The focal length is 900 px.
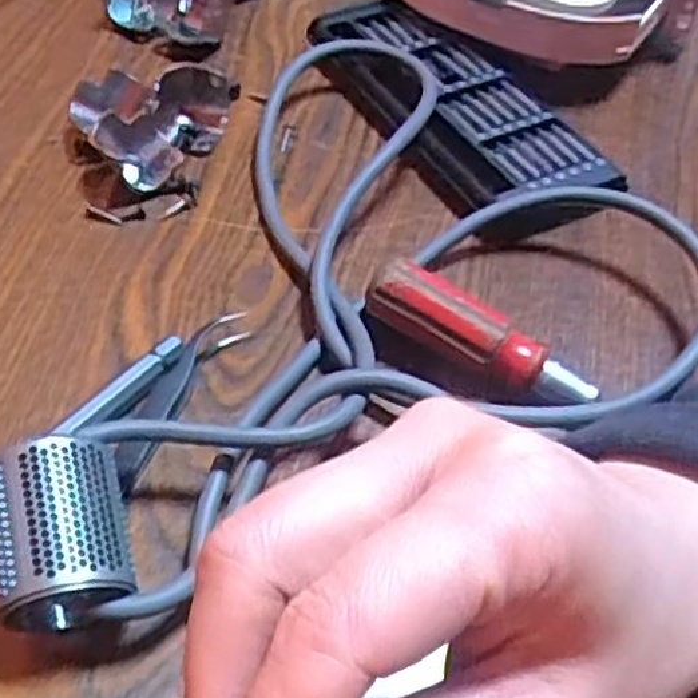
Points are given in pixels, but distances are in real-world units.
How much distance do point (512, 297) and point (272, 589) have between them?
0.233 metres

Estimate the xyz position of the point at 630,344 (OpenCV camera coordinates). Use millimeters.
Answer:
(103, -1, 346)

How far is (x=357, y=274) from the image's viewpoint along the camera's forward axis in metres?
0.355

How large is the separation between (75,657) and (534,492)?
159mm

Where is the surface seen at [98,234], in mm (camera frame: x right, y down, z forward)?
(-101, -46, 354)

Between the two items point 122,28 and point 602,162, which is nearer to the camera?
point 602,162

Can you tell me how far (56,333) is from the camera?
0.319m

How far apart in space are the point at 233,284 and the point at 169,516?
10.4cm

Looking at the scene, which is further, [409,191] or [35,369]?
[409,191]

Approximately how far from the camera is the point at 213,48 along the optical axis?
442 mm

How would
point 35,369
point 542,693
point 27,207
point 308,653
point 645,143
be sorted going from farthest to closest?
1. point 645,143
2. point 27,207
3. point 35,369
4. point 542,693
5. point 308,653

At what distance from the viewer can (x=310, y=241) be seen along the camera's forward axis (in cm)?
36.6

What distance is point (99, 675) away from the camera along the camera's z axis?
0.240 m

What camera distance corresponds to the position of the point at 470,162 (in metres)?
0.389

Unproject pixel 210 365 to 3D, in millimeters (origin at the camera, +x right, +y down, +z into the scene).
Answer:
(-50, 6, 317)

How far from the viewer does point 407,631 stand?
0.434 ft

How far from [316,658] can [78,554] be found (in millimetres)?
115

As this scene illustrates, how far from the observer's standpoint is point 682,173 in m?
0.415

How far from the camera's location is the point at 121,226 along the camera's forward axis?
14.08 inches

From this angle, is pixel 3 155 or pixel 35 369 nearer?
pixel 35 369

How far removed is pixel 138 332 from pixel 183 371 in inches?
1.14

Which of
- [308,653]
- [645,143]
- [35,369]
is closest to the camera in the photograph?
[308,653]

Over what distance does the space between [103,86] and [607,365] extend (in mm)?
237
